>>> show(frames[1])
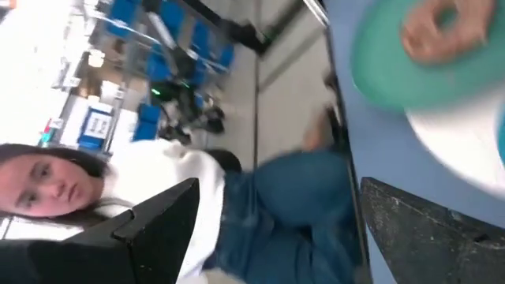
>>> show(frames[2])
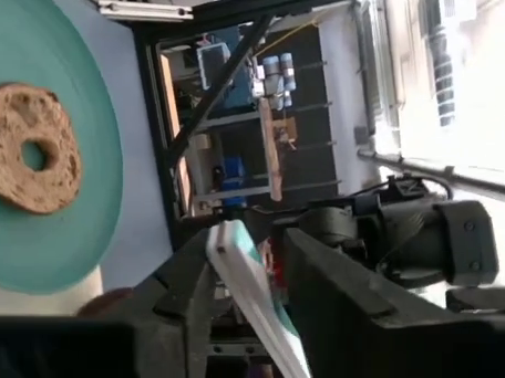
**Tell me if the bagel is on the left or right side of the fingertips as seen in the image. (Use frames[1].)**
right

